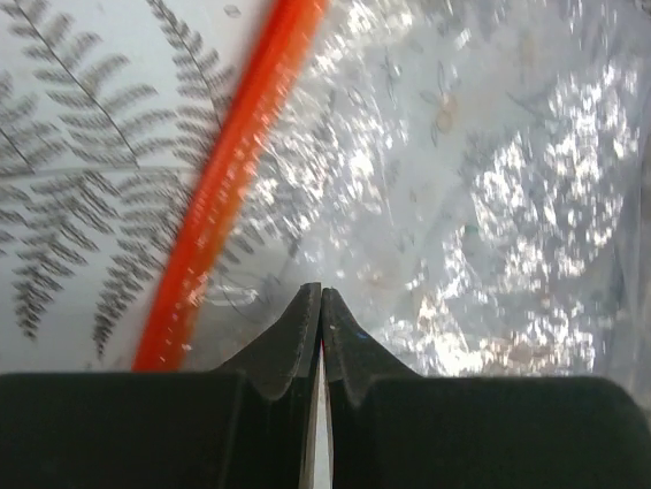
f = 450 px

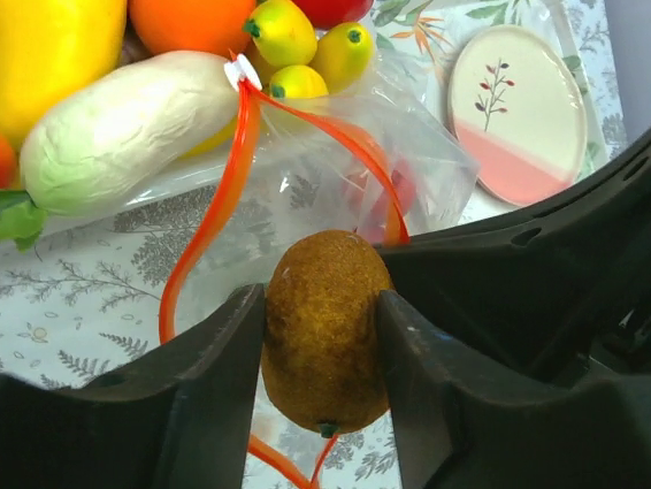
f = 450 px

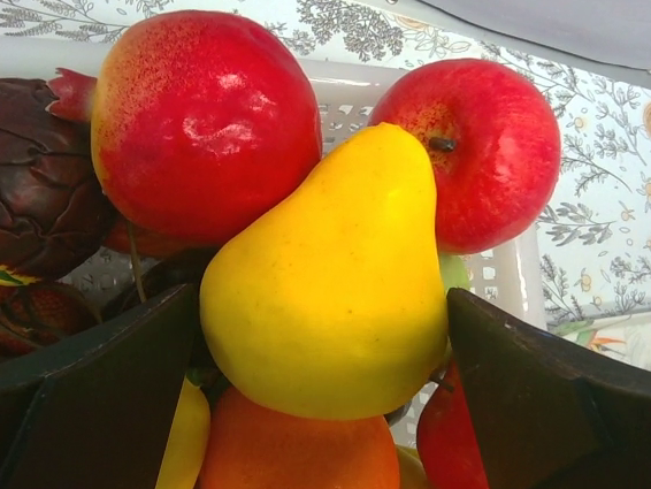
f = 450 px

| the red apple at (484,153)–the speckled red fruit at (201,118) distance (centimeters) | 9.5 |
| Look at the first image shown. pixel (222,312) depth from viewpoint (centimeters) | 14.6 |
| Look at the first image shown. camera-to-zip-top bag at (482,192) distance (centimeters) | 21.2 |
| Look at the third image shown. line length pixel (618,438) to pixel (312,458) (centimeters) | 9.8 |
